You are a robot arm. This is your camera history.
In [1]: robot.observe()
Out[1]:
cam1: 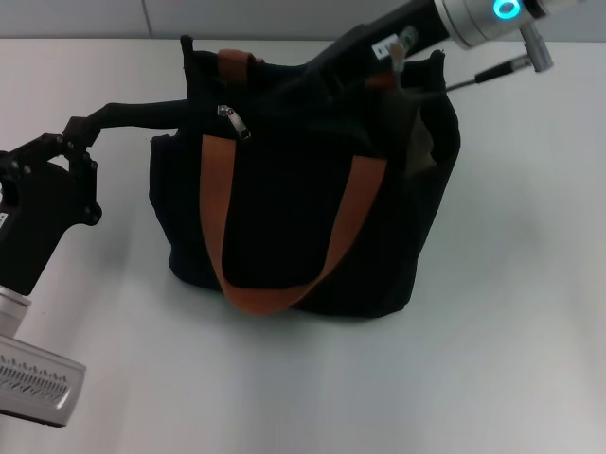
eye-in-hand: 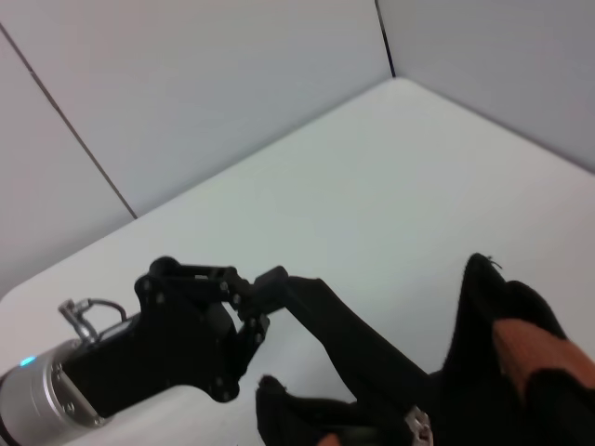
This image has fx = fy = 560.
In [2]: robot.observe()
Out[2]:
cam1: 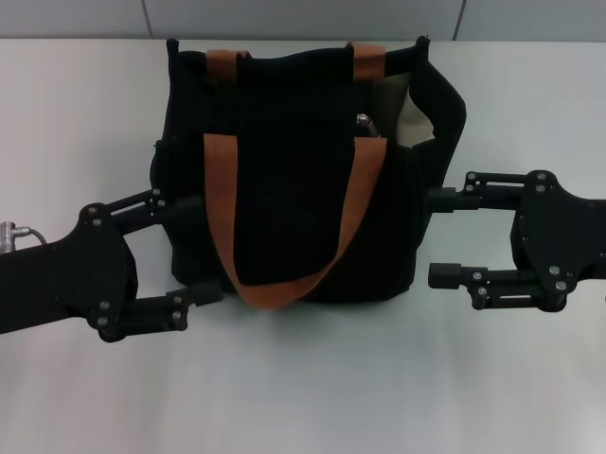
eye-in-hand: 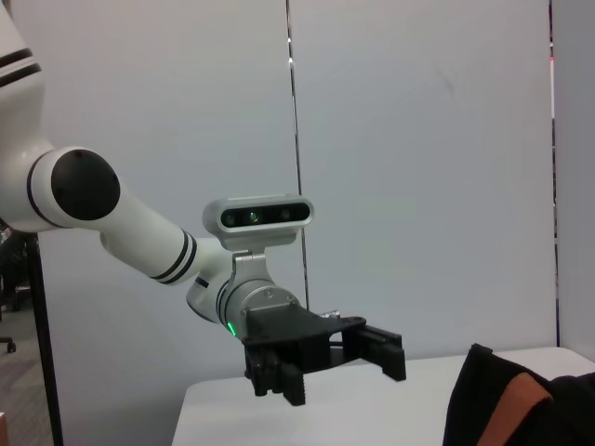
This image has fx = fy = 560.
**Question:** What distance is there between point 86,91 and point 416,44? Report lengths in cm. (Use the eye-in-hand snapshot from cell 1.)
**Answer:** 38.2

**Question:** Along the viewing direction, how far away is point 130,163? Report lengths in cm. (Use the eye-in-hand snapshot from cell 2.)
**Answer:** 79.9

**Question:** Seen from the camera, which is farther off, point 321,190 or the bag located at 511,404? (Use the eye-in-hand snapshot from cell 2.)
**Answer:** point 321,190

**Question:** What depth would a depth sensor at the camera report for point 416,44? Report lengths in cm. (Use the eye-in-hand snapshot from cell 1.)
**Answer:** 68.0

